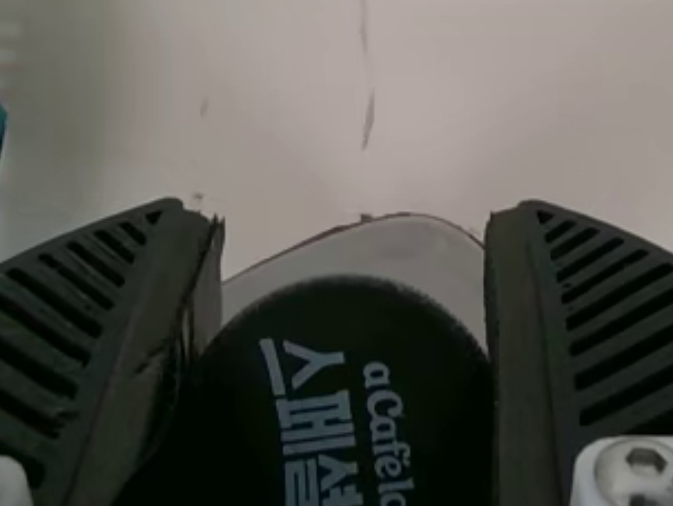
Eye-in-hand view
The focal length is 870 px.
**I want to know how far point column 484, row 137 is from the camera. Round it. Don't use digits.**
thirty centimetres

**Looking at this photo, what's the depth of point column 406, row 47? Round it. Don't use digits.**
thirty centimetres

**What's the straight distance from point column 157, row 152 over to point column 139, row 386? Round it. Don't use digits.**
twenty-two centimetres

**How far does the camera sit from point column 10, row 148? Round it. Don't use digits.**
thirty-one centimetres

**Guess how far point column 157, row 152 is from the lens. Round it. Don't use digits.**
thirty centimetres

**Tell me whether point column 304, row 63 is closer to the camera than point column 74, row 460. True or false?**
false

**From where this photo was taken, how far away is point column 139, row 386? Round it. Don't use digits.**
nine centimetres

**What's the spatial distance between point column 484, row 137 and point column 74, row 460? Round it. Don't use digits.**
twenty-four centimetres

